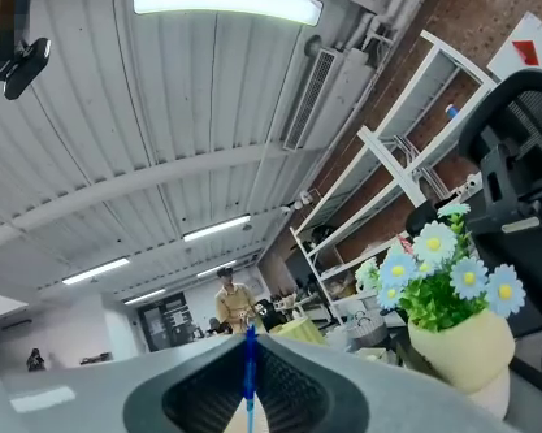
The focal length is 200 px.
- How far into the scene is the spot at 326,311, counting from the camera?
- 342.9 cm.
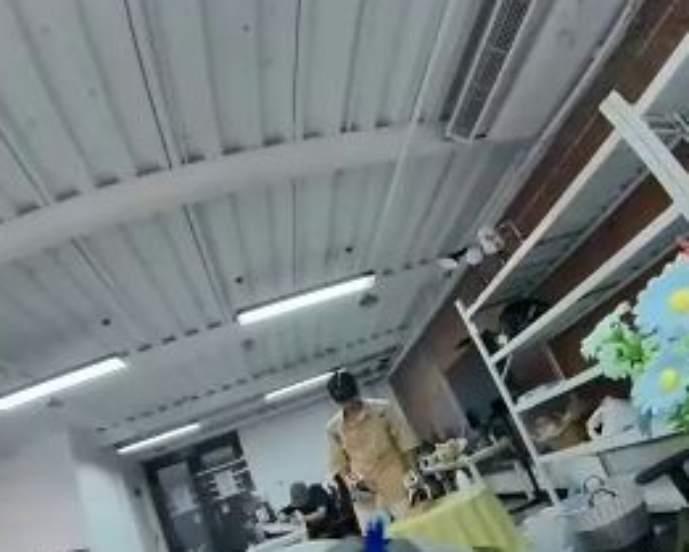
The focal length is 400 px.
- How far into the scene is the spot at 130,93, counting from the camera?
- 173.7 cm.
